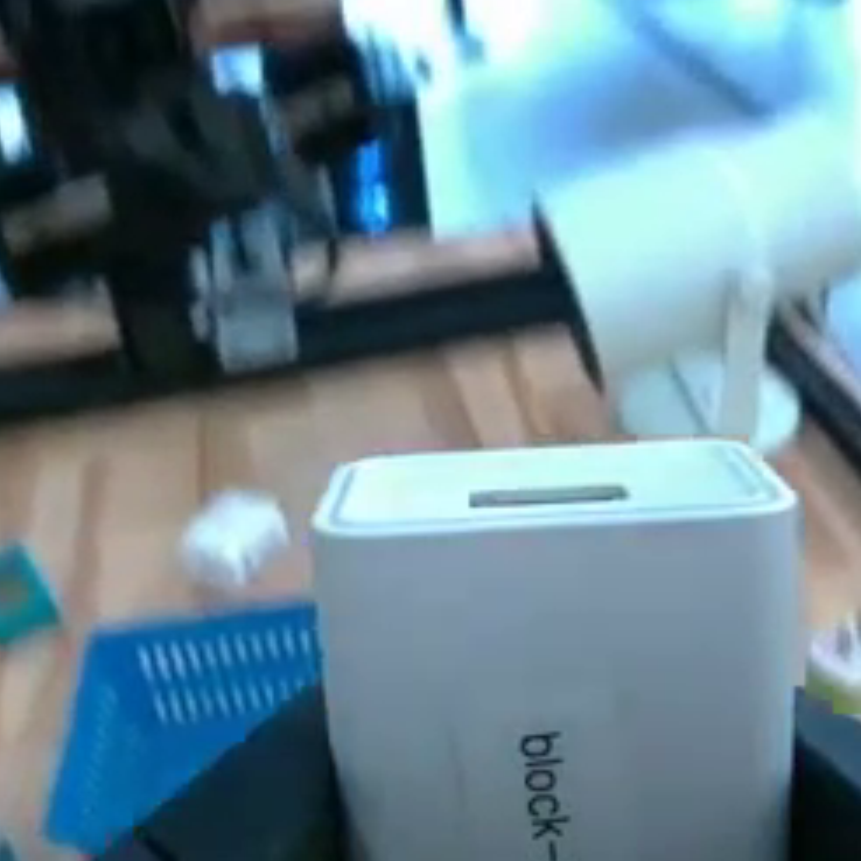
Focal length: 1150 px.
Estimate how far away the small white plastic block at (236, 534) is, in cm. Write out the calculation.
Physical span ≈ 5.8 cm
Opposite edges: (193, 578), (272, 499)
Span in the image = √((272 − 193)² + (578 − 499)²) = 112 px
Depth = focal length × physical span ÷ span in the image = 1150 × 5.8 ÷ 112 = 59.6 cm
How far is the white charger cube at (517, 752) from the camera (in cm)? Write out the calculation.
Physical span ≈ 3.5 cm
Opposite edges: (337, 760), (788, 742)
Span in the image = √((788 − 337)² + (760 − 742)²) = 451 px
Depth = focal length × physical span ÷ span in the image = 1150 × 3.5 ÷ 451 = 8.9 cm
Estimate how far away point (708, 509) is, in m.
0.083
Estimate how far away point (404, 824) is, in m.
0.090
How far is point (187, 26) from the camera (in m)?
0.491
